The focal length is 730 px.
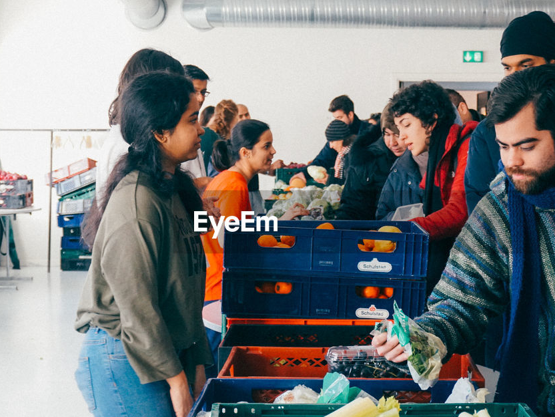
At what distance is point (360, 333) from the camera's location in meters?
2.16

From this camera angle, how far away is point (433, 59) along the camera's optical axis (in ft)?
29.4

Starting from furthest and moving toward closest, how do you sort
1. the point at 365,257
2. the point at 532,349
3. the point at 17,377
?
the point at 17,377
the point at 365,257
the point at 532,349

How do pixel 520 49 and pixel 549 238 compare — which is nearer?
pixel 549 238

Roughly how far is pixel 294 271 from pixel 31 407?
8.12 ft

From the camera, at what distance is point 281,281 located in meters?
2.21

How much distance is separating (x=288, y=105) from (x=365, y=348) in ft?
24.3

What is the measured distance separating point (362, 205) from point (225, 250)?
1590mm

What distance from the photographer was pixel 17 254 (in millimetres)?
8872

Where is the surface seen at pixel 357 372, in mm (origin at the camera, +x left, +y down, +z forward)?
(-181, 371, 1651)

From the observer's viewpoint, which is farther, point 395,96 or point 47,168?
point 47,168

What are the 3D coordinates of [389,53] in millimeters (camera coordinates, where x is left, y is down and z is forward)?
(-1371, -1888, 8940)

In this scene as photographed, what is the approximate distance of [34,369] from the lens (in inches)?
184

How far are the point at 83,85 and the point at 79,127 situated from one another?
503 millimetres

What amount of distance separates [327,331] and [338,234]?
0.95ft

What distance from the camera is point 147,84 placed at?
195cm

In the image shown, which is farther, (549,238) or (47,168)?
(47,168)

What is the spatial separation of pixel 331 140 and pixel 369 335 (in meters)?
4.13

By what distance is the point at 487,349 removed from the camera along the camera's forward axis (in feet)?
7.39

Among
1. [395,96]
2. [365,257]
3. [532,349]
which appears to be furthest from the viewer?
[395,96]

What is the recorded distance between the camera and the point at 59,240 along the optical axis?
8937 mm

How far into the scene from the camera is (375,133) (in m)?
4.37

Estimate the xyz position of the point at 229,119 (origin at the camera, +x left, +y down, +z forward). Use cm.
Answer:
(34, -62, 521)
